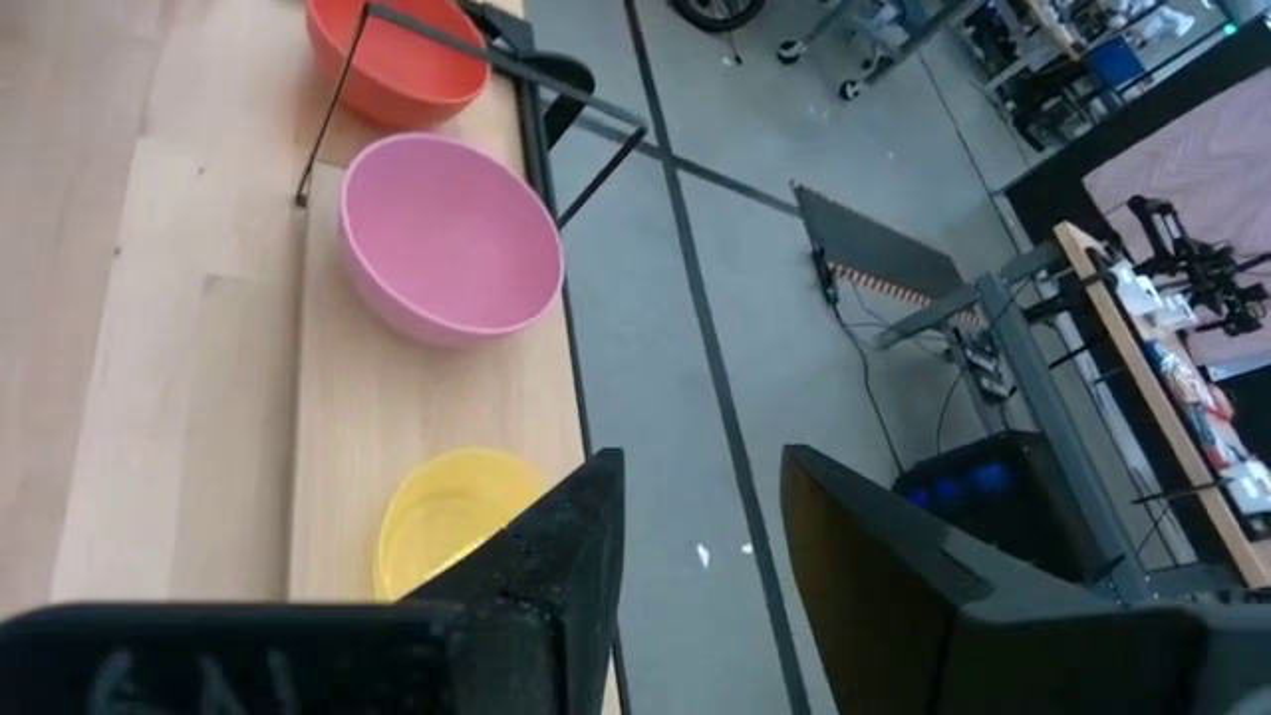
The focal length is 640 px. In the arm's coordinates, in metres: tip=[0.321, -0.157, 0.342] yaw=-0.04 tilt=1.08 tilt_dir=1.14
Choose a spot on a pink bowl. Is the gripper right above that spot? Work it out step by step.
Pink bowl: at (451, 239)
Going straight down, the gripper lands at: (281, 689)
Error right in the image ≈ 0.015 m
Error up in the image ≈ 0.289 m
Image right, in the arm's axes = (cos(yaw), sin(yaw)) = (cos(-0.04), sin(-0.04)) = (0.999, -0.040)
Image up, in the arm's axes = (-sin(yaw), cos(yaw)) = (0.040, 0.999)
Move = error right * image right + error up * image up = 0.015 * (0.999, -0.040) + 0.289 * (0.040, 0.999) = (0.027, 0.288) m
Target = tip + move = (0.321, -0.157) + (0.027, 0.288) = (0.348, 0.131) m
Length of the move = sqrt(0.027^2 + 0.288^2) = 0.289 m
Lined up (within 0.02 m)? 0.289 >= 0.02, so no
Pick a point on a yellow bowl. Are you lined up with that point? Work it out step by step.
Yellow bowl: at (473, 487)
Going straight down, the gripper lands at: (281, 689)
Error right in the image ≈ 0.066 m
Error up in the image ≈ 0.112 m
Image right, in the arm's axes = (cos(yaw), sin(yaw)) = (cos(-0.04), sin(-0.04)) = (0.999, -0.040)
Image up, in the arm's axes = (-sin(yaw), cos(yaw)) = (0.040, 0.999)
Move = error right * image right + error up * image up = 0.066 * (0.999, -0.040) + 0.112 * (0.040, 0.999) = (0.070, 0.109) m
Target = tip + move = (0.321, -0.157) + (0.070, 0.109) = (0.391, -0.048) m
Length of the move = sqrt(0.070^2 + 0.109^2) = 0.130 m
Lined up (within 0.02 m)? 0.130 >= 0.02, so no
